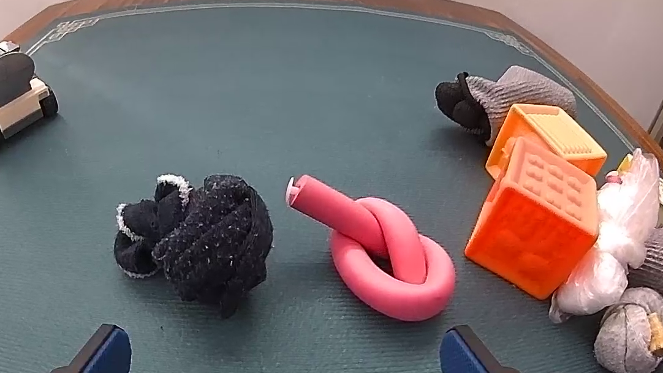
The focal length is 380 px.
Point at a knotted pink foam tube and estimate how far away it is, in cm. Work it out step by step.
Location: (369, 225)
Edges: (298, 177), (440, 310)
Size in the image = sqrt((440 - 298)^2 + (310 - 177)^2) = 195 px
Actual size ≈ 8.0 cm
Depth = focal length * actual size / size in the image = 380 * 8.0 / 195 = 15.6 cm
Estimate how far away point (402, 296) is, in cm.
14.0
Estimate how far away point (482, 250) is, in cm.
16.9
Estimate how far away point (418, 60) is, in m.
0.356
